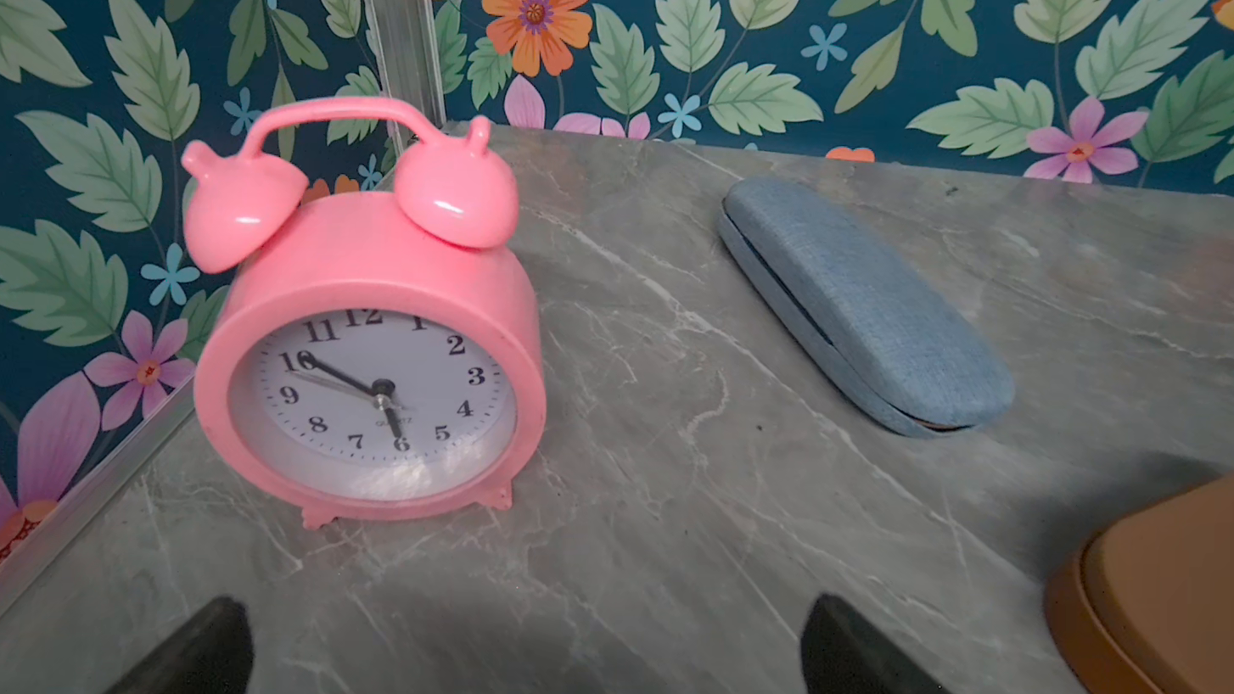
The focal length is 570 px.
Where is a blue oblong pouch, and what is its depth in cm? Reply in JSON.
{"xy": [871, 321], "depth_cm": 23.0}
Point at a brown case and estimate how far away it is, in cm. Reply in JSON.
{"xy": [1182, 597], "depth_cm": 15.3}
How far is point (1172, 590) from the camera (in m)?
0.155
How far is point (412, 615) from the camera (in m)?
0.185
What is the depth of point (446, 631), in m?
0.181
